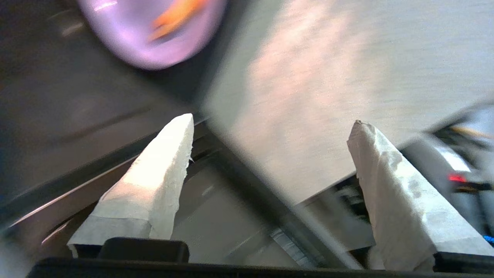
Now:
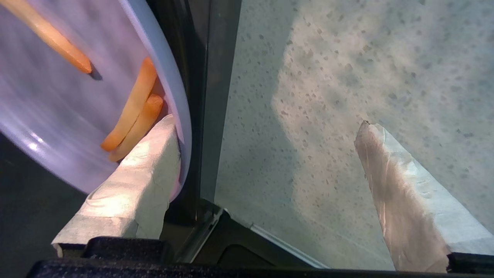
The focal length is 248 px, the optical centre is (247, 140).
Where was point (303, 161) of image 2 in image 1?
[271, 83]
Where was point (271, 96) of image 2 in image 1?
[264, 35]
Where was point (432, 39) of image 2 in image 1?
[345, 20]
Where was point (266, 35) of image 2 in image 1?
out of view
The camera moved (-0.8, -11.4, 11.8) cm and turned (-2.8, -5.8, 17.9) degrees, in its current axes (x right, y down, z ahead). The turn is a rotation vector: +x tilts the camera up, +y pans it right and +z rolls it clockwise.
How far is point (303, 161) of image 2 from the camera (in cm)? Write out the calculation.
In image 1: (271, 83)
Lens distortion: small
With the camera's turn undone = (271, 83) rotated by (2.8, 5.8, -17.9) degrees = (276, 61)
Shift in y = 61 - 161 = -100 px
Pixels from centre = 61 - 140 = -79 px
Depth = (focal length × move down - pixels from centre × move ahead) / shift = (248 × (-11.4) - (-79) × 11.8) / (-100) = (-2827.2 - (-932.2)) / (-100) = -1895 / (-100) = 18.9 cm
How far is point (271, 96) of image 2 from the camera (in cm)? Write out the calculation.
In image 1: (264, 35)
Lens distortion: small
With the camera's turn undone = (264, 35) rotated by (2.8, 5.8, -17.9) degrees = (254, 16)
Shift in y = 16 - 96 = -80 px
Pixels from centre = 16 - 140 = -124 px
Depth = (focal length × move down - pixels from centre × move ahead) / shift = (248 × (-11.4) - (-124) × 11.8) / (-80) = (-2827.2 - (-1463.2)) / (-80) = -1364 / (-80) = 17.1 cm
